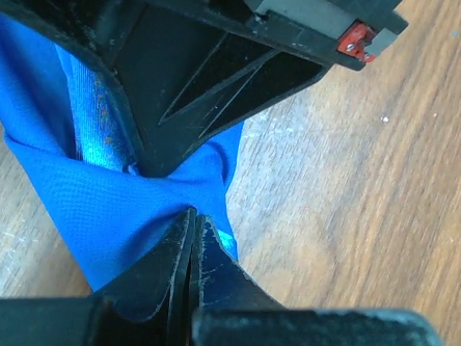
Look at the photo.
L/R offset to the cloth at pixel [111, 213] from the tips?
left by 2.9 centimetres
